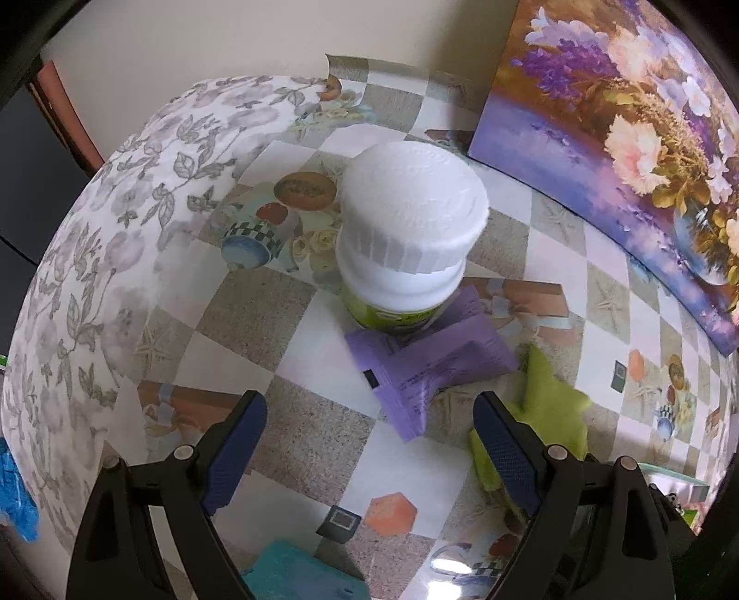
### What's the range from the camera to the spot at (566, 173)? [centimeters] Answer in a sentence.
In this image, the depth of the spot at (566, 173) is roughly 19 cm.

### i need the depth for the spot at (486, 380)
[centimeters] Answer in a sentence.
The spot at (486, 380) appears at a camera distance of 16 cm.

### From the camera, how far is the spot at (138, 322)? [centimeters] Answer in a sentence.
The distance between the lens and the spot at (138, 322) is 17 cm.

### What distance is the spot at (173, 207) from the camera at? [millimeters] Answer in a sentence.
Measured from the camera, the spot at (173, 207) is 203 mm away.

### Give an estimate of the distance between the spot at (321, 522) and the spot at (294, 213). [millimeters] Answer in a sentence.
A straight line from the spot at (321, 522) to the spot at (294, 213) would be 214 mm long.

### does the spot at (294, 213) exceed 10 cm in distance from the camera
yep

